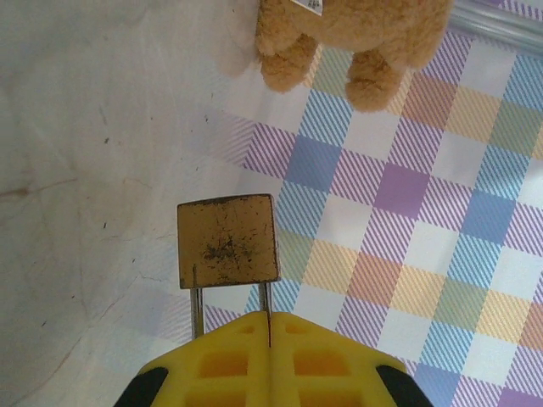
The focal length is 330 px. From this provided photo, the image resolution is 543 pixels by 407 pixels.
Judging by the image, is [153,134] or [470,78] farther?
[470,78]

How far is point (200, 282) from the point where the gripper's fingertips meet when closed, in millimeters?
24

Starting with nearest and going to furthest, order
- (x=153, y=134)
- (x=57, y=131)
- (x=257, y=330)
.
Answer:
(x=57, y=131), (x=257, y=330), (x=153, y=134)

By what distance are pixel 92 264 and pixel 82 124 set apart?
0.125 ft

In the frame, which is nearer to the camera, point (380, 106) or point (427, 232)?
point (380, 106)

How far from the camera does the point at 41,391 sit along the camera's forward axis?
76 mm

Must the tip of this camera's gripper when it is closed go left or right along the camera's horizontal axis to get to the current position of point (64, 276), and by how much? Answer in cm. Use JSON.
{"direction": "left", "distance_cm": 4.4}

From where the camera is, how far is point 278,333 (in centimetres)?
7.6

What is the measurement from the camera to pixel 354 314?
0.63 m

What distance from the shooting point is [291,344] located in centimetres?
7.1

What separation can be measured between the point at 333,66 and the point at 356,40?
432mm

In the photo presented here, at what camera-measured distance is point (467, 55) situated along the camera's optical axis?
0.62 m

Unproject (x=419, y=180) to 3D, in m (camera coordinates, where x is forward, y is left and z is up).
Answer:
(0.626, -0.288, 0.046)

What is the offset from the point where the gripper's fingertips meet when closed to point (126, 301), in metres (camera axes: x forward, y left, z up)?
(0.028, 0.052, 0.000)

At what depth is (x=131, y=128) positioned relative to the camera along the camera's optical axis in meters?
0.08

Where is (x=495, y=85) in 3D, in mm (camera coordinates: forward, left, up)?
(626, -435, 227)

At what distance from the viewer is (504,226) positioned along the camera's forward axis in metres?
0.62

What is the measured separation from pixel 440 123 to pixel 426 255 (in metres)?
0.25

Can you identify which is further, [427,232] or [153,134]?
[427,232]

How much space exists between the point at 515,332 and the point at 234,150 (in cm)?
65.8

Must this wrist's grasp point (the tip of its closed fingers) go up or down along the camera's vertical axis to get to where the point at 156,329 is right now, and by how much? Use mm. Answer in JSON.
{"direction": "down", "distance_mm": 38}

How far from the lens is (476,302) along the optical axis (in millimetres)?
630

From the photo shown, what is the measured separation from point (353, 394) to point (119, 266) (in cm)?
7.7

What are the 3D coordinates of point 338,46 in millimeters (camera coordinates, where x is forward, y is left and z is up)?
(232, -50, 111)

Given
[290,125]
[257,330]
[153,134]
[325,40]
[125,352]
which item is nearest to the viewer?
[257,330]

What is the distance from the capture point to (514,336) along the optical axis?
0.63 metres

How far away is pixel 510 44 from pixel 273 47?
2.029 ft
